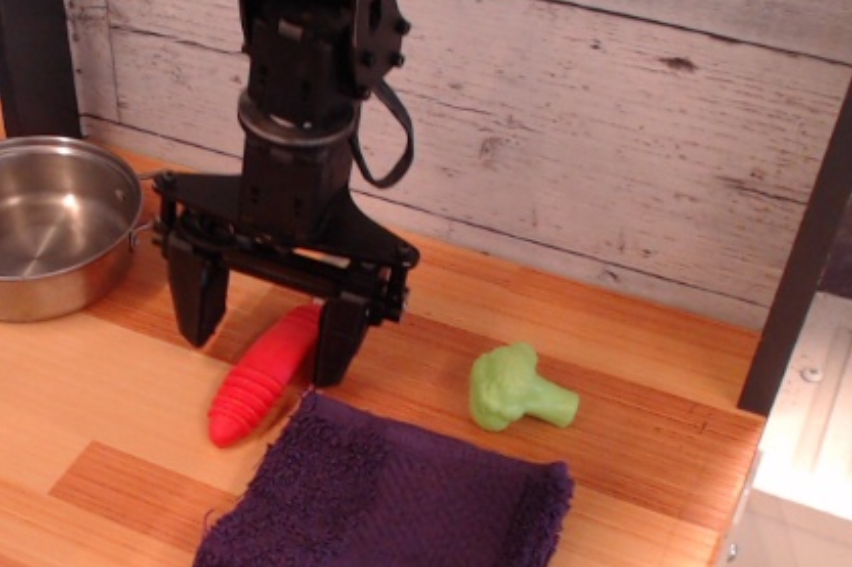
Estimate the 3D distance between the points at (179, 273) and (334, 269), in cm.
5.9
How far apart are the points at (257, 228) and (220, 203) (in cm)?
1.9
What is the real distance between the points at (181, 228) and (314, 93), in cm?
8.8
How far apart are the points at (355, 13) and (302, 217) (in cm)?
8.2
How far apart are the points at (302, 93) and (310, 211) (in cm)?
4.6
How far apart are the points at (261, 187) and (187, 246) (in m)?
0.043
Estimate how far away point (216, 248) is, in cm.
46.9
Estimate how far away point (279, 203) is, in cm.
43.6
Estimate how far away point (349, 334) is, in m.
0.460
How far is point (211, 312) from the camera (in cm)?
50.0
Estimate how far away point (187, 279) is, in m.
0.472
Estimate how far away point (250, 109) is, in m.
0.418
